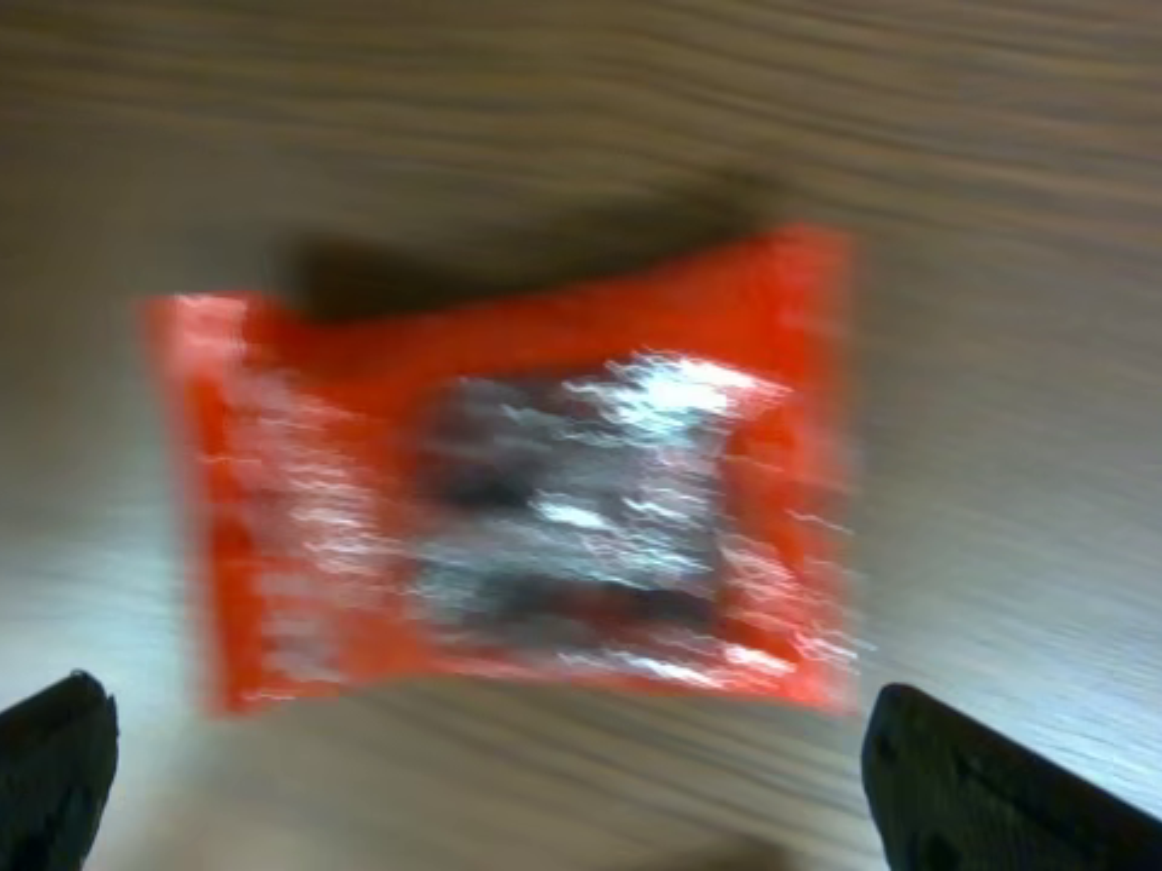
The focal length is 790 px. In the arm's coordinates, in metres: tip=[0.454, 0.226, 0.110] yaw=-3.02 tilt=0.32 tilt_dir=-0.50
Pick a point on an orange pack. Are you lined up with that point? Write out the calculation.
Orange pack: pixel (519, 482)
Where the gripper would land: (591, 500)
Error right in the picture ≈ -0.017 m
Error up in the picture ≈ 0.003 m
Picture right, in the arm's axes = (cos(yaw), sin(yaw)) = (cos(-3.02), sin(-3.02)) = (-0.993, -0.121)
Picture up, in the arm's axes = (-sin(yaw), cos(yaw)) = (0.121, -0.993)
Move = error right · picture right + error up · picture up = -0.017 · (-0.993, -0.121) + 0.003 · (0.121, -0.993) = (0.017, -0.001) m
New position = tip + move = (0.454, 0.226) + (0.017, -0.001) = (0.471, 0.225) m
Distance to move = √(0.017² + (-0.001)²) = 0.017 m
Lined up (within 0.02 m)? 0.017 < 0.02, so yes
